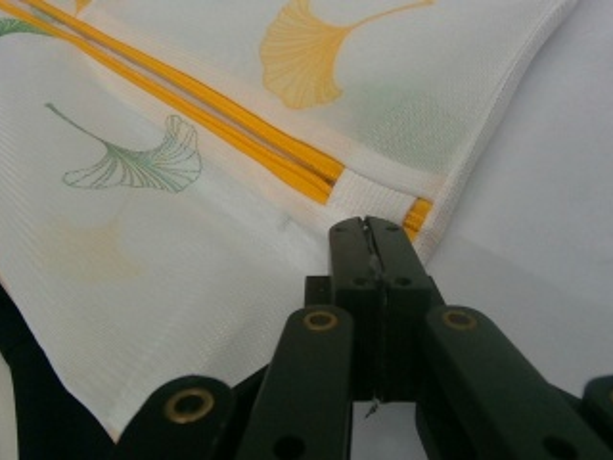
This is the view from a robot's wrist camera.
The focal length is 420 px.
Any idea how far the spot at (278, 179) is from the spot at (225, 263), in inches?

1.1 in

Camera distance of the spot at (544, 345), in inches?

3.5 in

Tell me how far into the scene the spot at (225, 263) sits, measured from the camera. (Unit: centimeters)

11.3 cm

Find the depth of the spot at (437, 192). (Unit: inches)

3.7 in

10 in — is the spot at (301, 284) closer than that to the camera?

yes

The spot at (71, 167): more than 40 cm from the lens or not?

no

